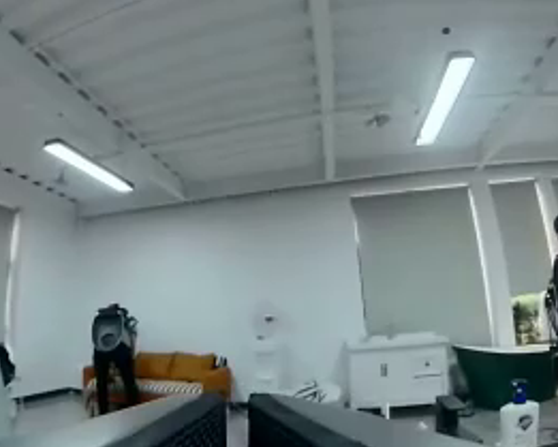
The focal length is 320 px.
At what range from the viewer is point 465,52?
1.81m

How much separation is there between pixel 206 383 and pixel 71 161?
8.556ft

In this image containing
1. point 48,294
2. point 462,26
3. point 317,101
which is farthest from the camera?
point 48,294

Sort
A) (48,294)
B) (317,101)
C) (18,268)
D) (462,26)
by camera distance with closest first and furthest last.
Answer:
(462,26), (317,101), (18,268), (48,294)

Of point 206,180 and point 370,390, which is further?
point 206,180

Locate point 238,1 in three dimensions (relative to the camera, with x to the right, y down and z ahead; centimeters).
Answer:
(-20.9, -131.5, 169.6)

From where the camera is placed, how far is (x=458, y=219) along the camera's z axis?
3824mm

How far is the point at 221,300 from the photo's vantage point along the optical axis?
3841 millimetres

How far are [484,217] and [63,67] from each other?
4568mm

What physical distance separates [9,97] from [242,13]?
202.9 cm

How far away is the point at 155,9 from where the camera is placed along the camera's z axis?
5.427 feet

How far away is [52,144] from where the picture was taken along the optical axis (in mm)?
2214

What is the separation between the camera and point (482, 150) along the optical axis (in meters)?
3.55

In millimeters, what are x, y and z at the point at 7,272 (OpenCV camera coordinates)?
(-3479, 619, 3296)

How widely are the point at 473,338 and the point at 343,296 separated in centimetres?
165.5

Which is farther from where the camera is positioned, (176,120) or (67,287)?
(67,287)

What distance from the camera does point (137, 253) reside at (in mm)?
4149

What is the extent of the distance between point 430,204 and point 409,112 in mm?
1409

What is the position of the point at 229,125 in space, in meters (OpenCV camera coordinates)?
(-0.453, -0.936, 2.974)

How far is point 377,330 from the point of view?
3.59 meters

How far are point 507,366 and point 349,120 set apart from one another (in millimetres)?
2798

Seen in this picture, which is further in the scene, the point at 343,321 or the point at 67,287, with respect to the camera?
the point at 67,287

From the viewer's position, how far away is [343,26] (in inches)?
77.54
